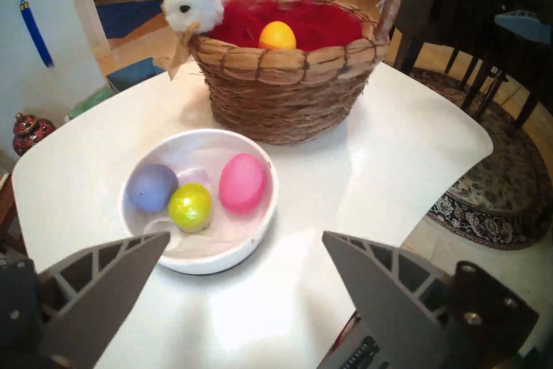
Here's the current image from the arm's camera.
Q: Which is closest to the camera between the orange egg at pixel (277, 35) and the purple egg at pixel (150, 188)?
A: the purple egg
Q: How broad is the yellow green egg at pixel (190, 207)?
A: approximately 1.4 inches
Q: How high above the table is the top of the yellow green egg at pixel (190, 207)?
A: approximately 2.1 inches
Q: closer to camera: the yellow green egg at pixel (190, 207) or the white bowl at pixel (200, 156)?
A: the yellow green egg
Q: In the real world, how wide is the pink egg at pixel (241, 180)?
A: approximately 1.5 inches
